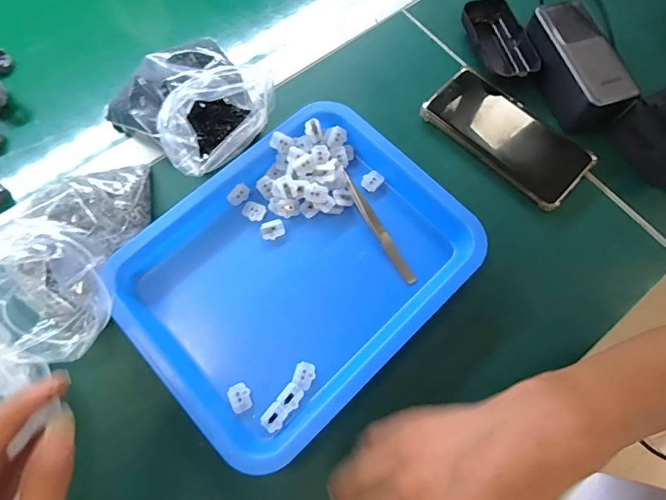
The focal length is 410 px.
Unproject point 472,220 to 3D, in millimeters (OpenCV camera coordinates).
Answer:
(125, -26, 363)

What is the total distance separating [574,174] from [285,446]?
14.40 inches

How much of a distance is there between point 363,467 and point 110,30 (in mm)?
754

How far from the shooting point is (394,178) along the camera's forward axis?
1.288ft

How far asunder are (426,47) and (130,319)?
0.418 m

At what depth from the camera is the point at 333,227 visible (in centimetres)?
38.6

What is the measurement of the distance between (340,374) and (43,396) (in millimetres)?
214

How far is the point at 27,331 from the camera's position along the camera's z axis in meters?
0.336

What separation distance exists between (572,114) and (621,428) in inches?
12.22

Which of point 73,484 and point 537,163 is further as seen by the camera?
point 537,163

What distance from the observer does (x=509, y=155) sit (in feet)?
1.316

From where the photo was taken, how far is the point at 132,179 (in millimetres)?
382

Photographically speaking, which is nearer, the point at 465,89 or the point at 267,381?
the point at 267,381

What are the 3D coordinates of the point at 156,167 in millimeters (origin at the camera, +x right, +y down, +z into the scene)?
(-179, -84, 412)

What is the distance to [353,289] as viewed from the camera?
14.70 inches

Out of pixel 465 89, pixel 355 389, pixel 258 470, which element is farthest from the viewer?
pixel 465 89

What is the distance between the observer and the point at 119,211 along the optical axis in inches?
14.29

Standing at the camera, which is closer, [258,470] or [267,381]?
[258,470]

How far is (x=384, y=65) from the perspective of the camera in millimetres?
453

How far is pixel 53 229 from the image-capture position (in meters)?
0.294

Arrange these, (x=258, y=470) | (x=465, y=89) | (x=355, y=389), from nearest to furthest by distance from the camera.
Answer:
(x=258, y=470)
(x=355, y=389)
(x=465, y=89)

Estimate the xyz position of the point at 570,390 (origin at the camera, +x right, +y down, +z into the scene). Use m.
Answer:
(0.136, 0.080, 0.231)

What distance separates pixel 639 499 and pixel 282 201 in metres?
0.349
